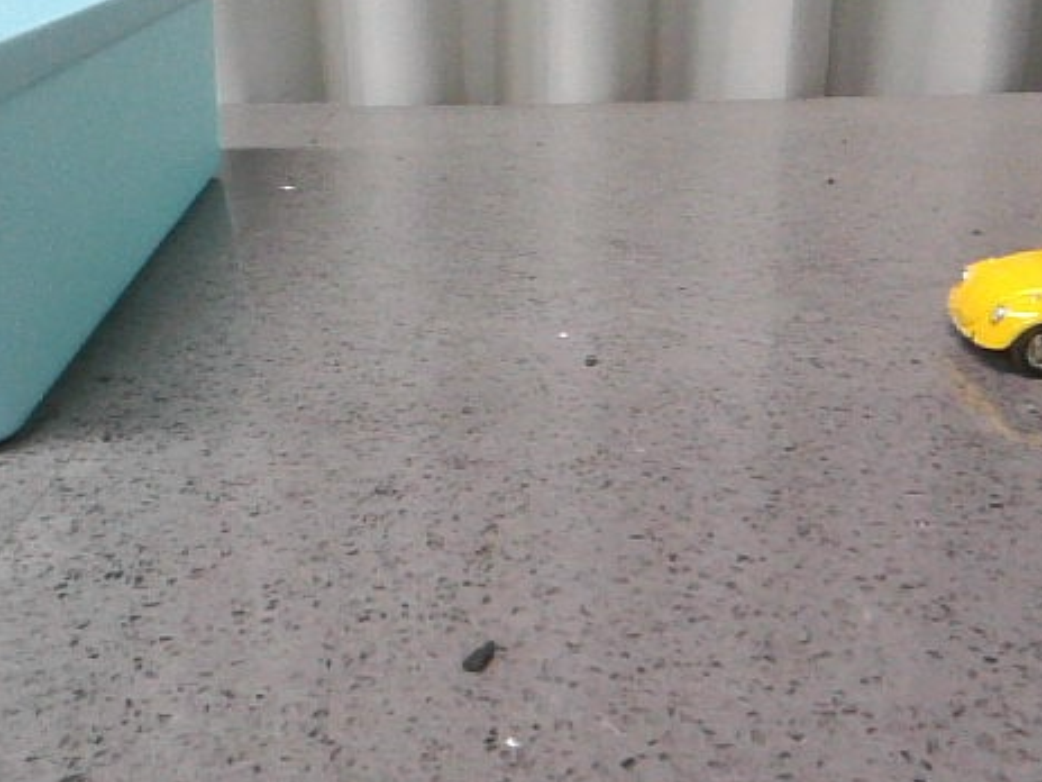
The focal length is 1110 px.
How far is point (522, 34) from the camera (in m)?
0.78
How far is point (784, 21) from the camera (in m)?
0.70
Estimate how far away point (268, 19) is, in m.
0.74
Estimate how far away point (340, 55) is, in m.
0.78
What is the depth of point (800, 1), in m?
0.71
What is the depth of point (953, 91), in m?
0.72
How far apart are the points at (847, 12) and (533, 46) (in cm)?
22.6
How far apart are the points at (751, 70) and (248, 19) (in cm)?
33.2
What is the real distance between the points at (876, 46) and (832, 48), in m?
0.04
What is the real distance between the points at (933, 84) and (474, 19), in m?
0.31
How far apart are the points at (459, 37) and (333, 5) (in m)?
0.10
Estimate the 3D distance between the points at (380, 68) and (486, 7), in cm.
10.4
